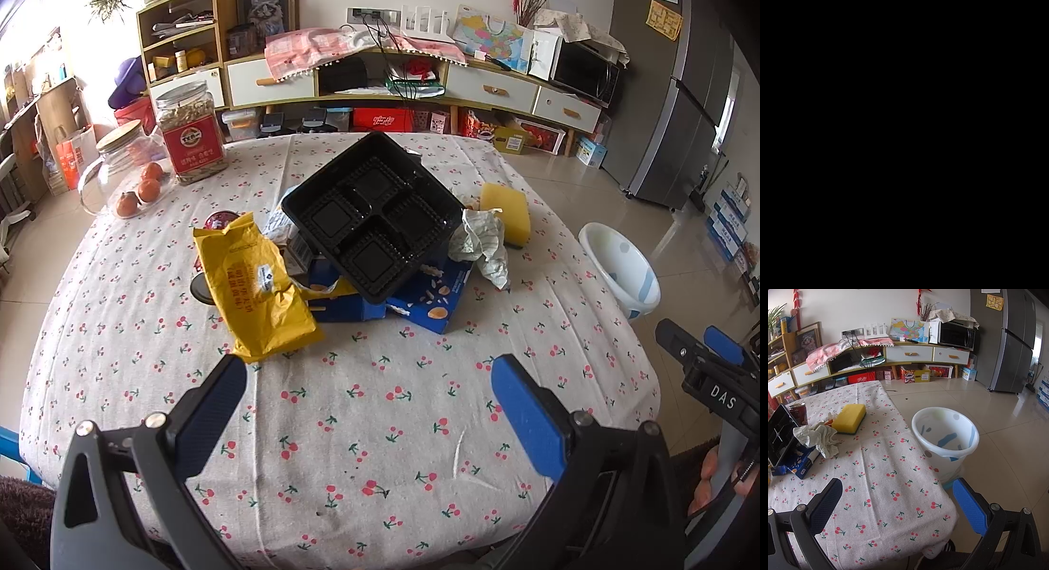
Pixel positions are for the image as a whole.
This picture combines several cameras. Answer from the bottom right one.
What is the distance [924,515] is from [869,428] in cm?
22.5

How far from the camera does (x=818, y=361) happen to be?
88.0 cm

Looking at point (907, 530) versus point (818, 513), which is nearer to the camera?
point (818, 513)

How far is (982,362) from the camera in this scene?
4.293 ft

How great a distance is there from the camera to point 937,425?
44.5cm

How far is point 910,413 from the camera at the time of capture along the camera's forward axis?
901mm

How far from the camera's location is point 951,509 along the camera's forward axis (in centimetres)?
17.8

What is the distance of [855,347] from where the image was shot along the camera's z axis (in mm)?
952

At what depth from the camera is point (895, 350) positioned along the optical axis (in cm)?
109.1

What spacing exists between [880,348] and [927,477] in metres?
1.295

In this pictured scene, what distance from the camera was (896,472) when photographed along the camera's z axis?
0.226 metres

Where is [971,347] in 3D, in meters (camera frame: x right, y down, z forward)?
(0.736, -0.951, 1.193)

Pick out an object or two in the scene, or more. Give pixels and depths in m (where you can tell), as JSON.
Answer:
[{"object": "fridge", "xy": [1011, 338]}, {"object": "tray", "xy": [777, 436]}, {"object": "crumpled paper", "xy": [819, 436], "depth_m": 0.219}, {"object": "red can", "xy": [798, 413], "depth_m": 0.239}, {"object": "sponge", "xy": [850, 419], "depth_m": 0.287}, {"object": "white bin", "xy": [945, 438], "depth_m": 0.468}]

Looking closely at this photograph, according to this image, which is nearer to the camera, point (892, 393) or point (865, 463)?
point (865, 463)

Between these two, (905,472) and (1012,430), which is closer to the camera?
(905,472)

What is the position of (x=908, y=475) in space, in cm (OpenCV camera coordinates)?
(0.0, 8.1, 22.9)

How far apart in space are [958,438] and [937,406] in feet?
1.994

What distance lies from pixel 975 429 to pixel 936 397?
79.9 cm
